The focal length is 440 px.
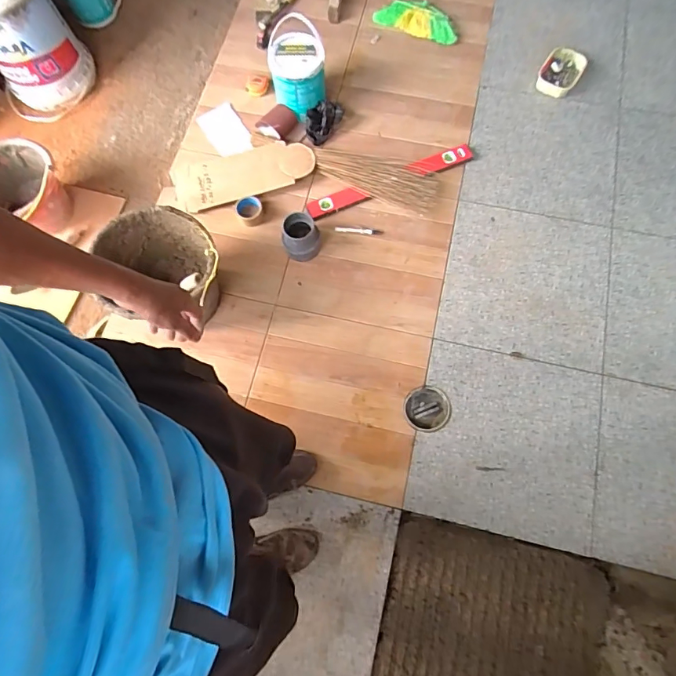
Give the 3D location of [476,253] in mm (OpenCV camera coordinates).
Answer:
(442, -269, 1406)

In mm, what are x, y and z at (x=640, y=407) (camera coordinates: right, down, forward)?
(862, 198, 1256)

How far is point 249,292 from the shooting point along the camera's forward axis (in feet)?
4.469

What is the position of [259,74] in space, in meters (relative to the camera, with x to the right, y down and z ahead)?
(-0.282, -0.953, 1.592)

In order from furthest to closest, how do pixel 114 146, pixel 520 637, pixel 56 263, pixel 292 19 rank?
pixel 114 146
pixel 292 19
pixel 520 637
pixel 56 263

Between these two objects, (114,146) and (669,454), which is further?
(114,146)

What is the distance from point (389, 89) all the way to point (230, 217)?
781 mm

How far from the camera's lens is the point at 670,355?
1303 mm

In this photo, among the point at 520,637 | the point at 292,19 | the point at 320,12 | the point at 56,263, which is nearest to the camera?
the point at 56,263

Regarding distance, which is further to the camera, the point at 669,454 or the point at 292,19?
the point at 292,19

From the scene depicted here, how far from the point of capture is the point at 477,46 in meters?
1.735

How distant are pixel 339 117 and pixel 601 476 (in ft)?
4.568

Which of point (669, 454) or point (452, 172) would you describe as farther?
point (452, 172)

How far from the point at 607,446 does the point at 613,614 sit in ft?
1.358

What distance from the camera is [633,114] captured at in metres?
1.619

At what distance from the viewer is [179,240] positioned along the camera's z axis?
1.263 meters

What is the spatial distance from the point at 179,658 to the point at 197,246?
3.654ft

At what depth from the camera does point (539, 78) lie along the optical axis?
1.633 m

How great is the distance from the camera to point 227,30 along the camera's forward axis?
1704mm

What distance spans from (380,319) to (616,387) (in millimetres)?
704

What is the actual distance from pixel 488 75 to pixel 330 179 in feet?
2.549

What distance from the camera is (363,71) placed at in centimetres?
161.8

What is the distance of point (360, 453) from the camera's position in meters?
1.220
